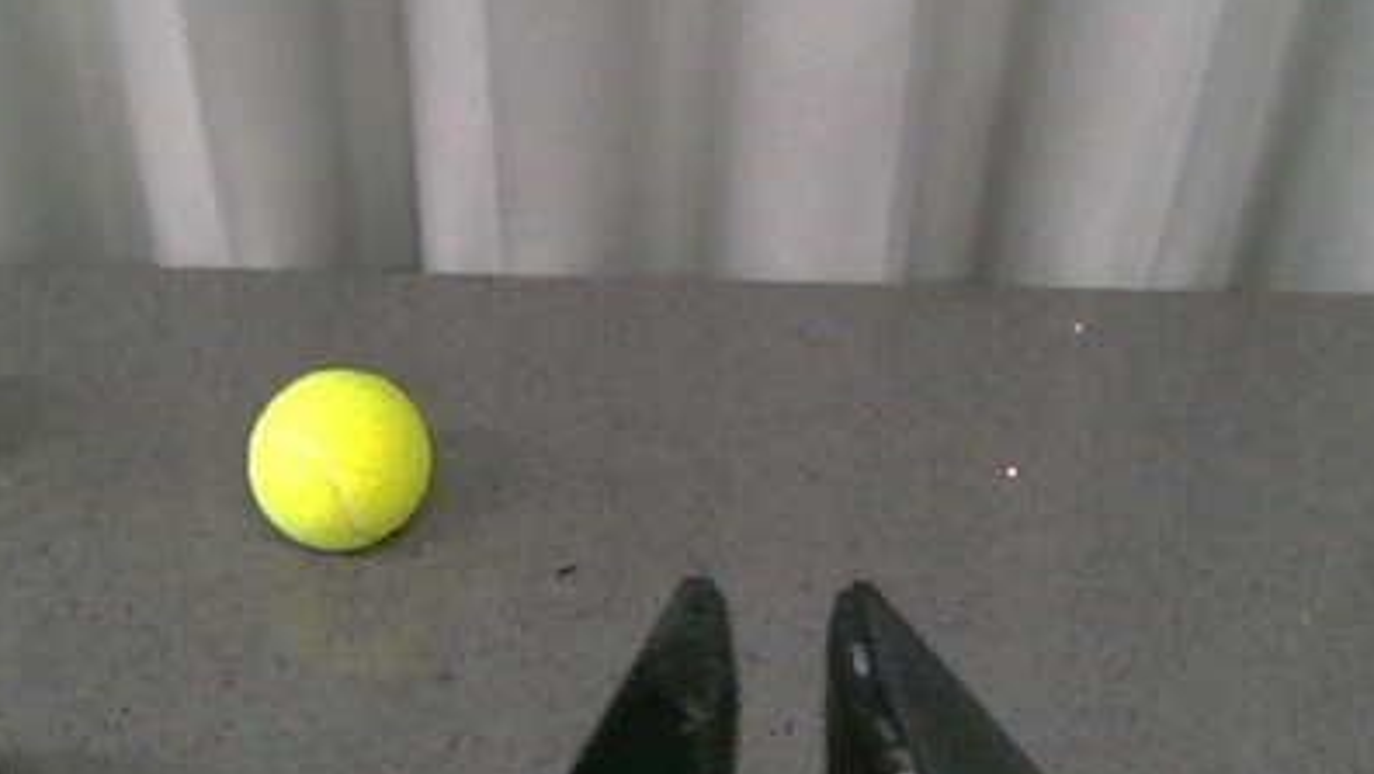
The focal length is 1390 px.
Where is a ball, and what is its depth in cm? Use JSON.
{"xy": [341, 446], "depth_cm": 49.7}
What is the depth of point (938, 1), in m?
0.65
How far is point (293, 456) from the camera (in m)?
0.50
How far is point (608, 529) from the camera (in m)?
0.54
